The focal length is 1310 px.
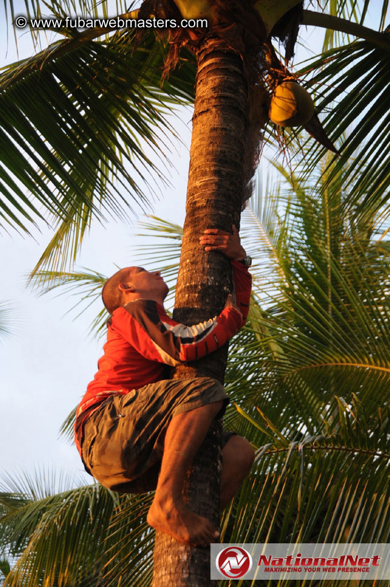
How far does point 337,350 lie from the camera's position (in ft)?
31.3

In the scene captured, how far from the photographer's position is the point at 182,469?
4277 mm

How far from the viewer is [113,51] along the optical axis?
8.91 metres

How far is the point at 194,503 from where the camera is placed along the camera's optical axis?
4.23 m

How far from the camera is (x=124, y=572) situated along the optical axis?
7.12m

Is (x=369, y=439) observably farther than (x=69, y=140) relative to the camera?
No

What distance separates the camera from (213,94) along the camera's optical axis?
6.02m

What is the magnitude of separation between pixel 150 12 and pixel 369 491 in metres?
2.70

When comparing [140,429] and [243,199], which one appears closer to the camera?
[140,429]

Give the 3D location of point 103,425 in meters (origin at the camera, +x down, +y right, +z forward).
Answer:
(0.51, -0.36, 5.11)

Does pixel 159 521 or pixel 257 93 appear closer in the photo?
pixel 159 521

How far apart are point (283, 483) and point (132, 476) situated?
8.33ft

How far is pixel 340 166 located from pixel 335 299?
3.16 meters

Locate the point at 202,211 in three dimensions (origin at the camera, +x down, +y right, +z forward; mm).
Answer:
(-336, 32, 5414)

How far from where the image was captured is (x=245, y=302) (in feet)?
18.6

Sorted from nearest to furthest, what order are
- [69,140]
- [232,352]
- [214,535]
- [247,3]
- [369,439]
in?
[214,535] < [247,3] < [369,439] < [69,140] < [232,352]

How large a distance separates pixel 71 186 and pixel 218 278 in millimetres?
3219

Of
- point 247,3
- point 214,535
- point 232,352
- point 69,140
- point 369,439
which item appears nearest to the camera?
point 214,535

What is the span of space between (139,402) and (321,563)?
6.30ft

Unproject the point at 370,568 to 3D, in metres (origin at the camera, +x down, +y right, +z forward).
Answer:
(1.29, 0.82, 6.16)

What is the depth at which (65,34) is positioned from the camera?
829 cm

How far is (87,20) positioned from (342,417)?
289cm

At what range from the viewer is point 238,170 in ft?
18.8
